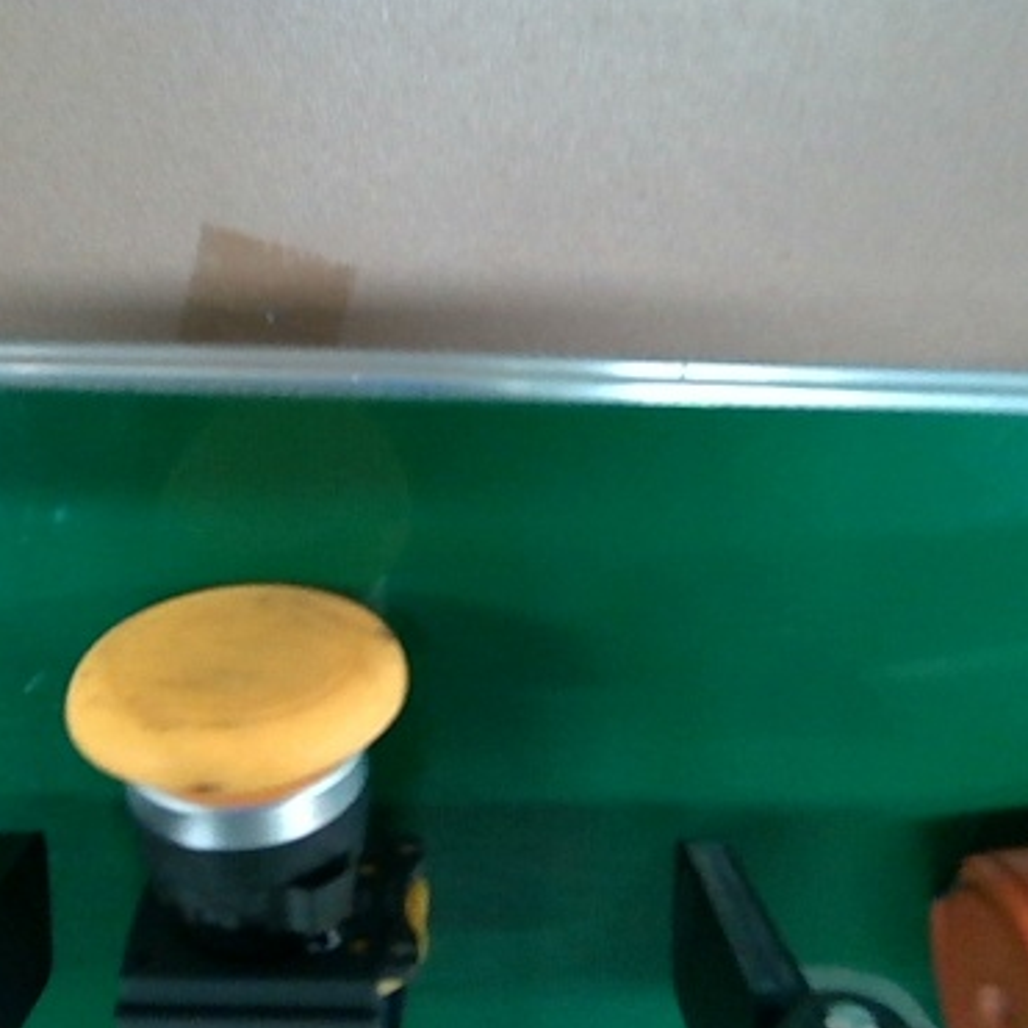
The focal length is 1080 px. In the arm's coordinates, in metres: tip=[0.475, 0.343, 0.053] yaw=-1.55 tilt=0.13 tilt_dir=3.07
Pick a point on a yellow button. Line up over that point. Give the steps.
Yellow button: at (236, 702)
Spot straight below the gripper: (371, 868)
Offset right in the picture ≈ -0.014 m
Offset up in the picture ≈ 0.039 m
Picture right, in the arm's axes = (cos(yaw), sin(yaw)) = (cos(-1.55), sin(-1.55)) = (0.021, -1.000)
Picture up, in the arm's axes = (-sin(yaw), cos(yaw)) = (1.000, 0.021)
Move = offset right × picture right + offset up × picture up = -0.014 × (0.021, -1.000) + 0.039 × (1.000, 0.021) = (0.039, 0.015) m
Target = tip + move = (0.475, 0.343) + (0.039, 0.015) = (0.514, 0.358) m
Length of the move = √(0.039² + 0.015²) = 0.042 m
Lined up already (within 0.02 m)? 0.042 ≥ 0.02, so no
